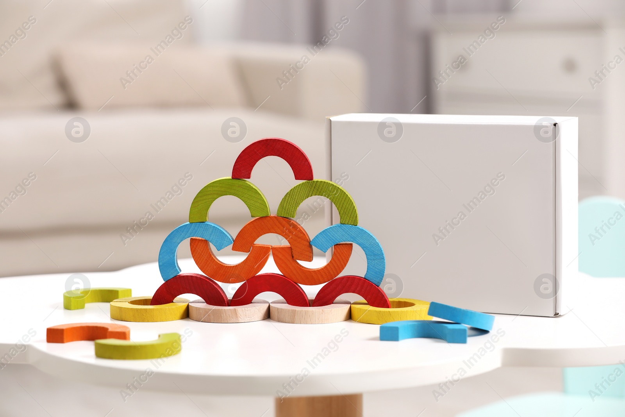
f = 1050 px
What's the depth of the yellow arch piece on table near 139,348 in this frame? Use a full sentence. The distance between the lens and the yellow arch piece on table near 139,348 is 34.3 inches.
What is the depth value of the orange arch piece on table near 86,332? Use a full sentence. The camera is separated from the orange arch piece on table near 86,332 by 36.7 inches.
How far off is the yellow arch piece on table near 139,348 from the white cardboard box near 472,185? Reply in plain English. Straight-line distance, the white cardboard box near 472,185 to the yellow arch piece on table near 139,348: 14.4 inches.
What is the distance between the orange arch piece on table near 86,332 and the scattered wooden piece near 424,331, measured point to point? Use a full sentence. The distance separating the orange arch piece on table near 86,332 and the scattered wooden piece near 424,331 is roughly 11.9 inches.
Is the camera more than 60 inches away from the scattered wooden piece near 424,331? no
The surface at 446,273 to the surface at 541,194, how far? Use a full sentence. Between the surface at 446,273 and the surface at 541,194, the distance is 4.9 inches.
